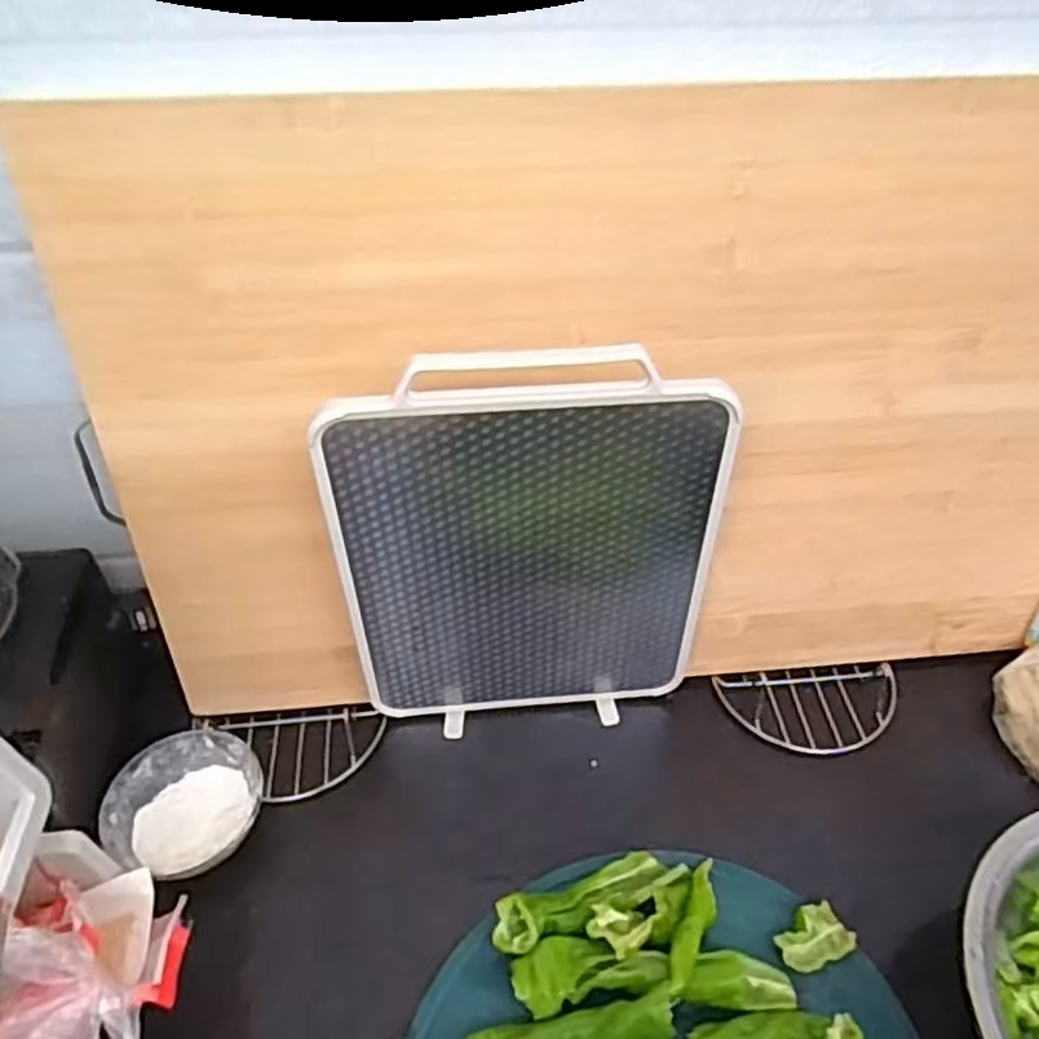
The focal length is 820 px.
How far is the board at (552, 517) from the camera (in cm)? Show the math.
Endpoints: (308, 446), (738, 446)
Real span ≈ 33.9 cm
Span in pixels = 738 - 308 = 430 px
Distance = focal length * real span / span in pixels = 820 * 33.9 / 430 = 64.6 cm
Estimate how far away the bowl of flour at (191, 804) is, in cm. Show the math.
Endpoints: (100, 805), (261, 804)
Real span ≈ 13.3 cm
Span in pixels = sqrt((261 - 100)^2 + (805 - 804)^2) = 161 px
Distance = focal length * real span / span in pixels = 820 * 13.3 / 161 = 67.7 cm
